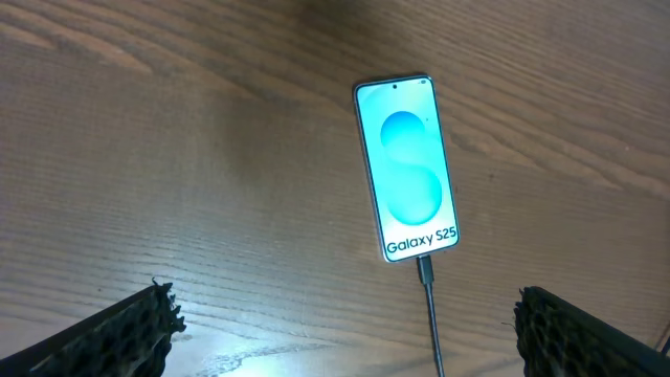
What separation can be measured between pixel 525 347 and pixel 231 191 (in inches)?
8.28

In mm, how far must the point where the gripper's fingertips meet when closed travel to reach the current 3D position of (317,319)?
189

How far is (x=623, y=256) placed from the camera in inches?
13.74

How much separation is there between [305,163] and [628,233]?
346mm

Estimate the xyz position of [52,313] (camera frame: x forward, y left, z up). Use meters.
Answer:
(0.225, 0.191, -0.083)

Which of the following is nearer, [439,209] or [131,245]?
[131,245]

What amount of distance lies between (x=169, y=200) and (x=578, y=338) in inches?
9.55

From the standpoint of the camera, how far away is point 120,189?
0.766 ft

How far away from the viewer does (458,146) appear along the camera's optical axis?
0.30 meters

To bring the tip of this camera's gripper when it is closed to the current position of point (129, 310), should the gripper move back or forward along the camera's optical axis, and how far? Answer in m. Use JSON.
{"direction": "back", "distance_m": 0.020}

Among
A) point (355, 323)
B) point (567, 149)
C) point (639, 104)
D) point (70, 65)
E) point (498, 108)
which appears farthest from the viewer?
point (639, 104)

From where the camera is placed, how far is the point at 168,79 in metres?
0.24

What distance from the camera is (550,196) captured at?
0.33 m

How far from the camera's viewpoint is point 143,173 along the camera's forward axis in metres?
0.24

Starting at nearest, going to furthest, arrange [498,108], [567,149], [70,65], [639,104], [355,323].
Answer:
[70,65], [355,323], [498,108], [567,149], [639,104]

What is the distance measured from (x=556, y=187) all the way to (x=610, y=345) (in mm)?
308

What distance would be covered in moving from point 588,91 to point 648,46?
9.4 centimetres

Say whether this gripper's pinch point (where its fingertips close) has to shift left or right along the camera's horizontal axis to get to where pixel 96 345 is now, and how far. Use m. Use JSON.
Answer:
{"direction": "left", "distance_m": 0.046}

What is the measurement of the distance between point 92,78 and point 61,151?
5.3 centimetres

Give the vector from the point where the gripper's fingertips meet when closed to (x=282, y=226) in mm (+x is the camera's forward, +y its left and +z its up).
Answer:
(167, 42, 5)

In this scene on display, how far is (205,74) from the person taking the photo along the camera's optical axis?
0.806 feet

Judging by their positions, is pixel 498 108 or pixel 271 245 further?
pixel 498 108

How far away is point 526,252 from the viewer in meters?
0.32

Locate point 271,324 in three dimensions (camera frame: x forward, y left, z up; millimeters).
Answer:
(262, 51, -104)

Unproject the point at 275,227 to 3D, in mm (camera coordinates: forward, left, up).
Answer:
(260, 47, -30)

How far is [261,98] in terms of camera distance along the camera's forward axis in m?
0.26

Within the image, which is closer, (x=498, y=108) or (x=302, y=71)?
(x=302, y=71)
